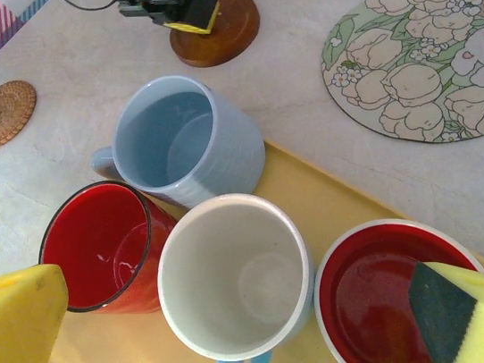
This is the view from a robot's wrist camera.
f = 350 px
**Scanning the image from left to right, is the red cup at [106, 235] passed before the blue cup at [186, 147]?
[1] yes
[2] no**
[1] yes

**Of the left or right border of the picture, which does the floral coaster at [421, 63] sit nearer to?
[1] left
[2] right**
[2] right

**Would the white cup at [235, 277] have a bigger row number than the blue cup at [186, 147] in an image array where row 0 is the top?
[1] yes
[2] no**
[1] yes

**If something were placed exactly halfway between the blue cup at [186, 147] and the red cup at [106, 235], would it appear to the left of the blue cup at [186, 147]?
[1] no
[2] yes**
[2] yes

